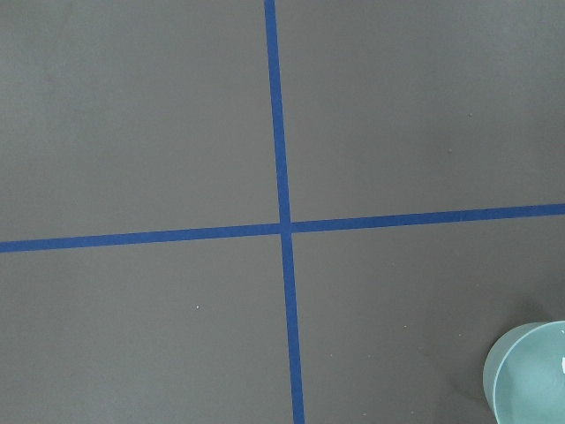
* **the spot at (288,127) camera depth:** 39cm.
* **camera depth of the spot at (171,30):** 39cm.
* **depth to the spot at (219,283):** 38cm.
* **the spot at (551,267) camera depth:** 37cm.
